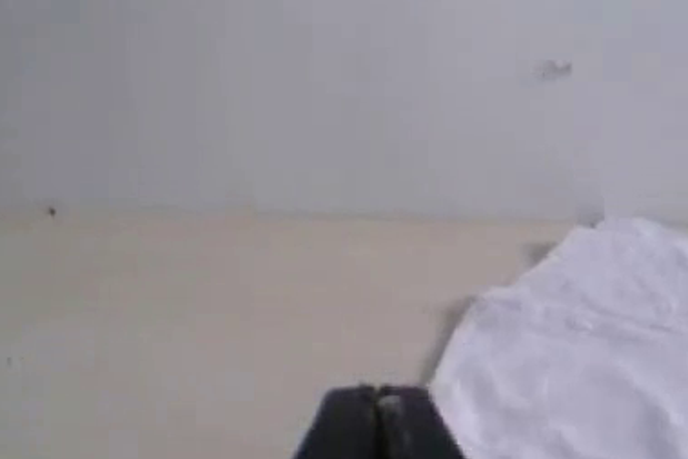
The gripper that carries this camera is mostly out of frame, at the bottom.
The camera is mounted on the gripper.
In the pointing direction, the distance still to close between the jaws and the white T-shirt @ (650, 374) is 36.0 cm.
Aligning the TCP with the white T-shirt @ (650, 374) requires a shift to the right.
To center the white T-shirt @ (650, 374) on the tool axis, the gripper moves 16.5 cm to the right and 20.1 cm down.
